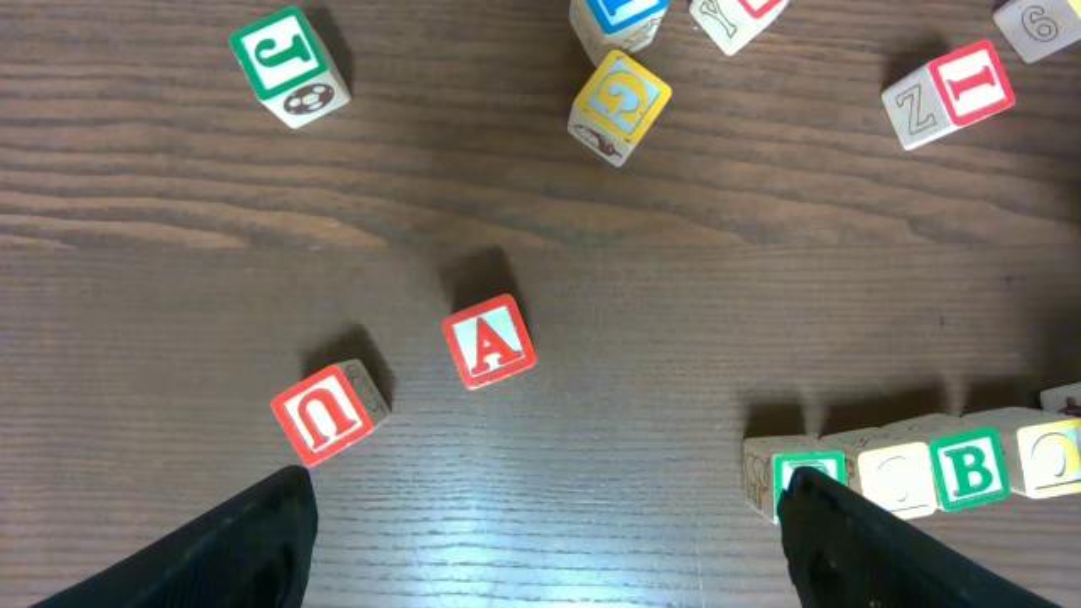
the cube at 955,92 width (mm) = 29
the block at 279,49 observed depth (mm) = 215
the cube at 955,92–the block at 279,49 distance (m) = 0.275
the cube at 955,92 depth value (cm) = 22.4
